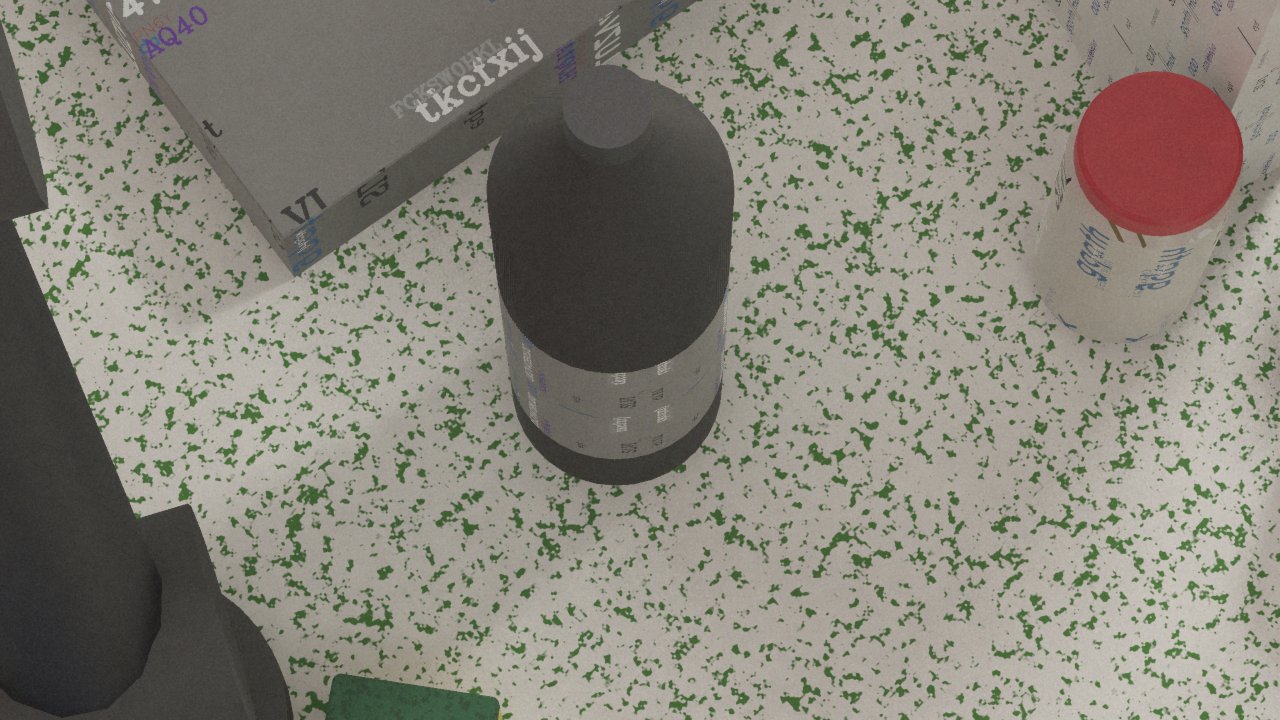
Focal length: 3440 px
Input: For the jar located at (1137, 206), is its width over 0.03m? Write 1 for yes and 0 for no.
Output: 1
